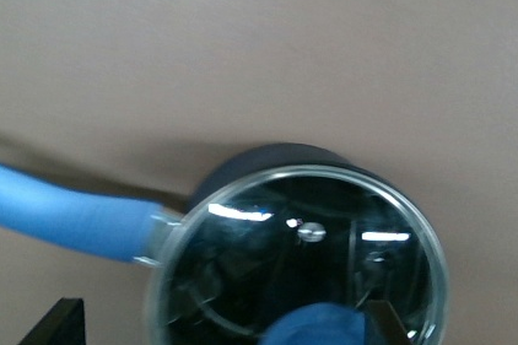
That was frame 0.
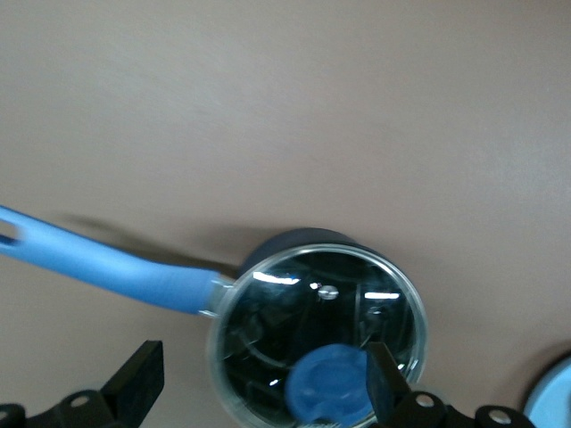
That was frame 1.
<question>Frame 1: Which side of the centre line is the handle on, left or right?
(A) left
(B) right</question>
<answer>A</answer>
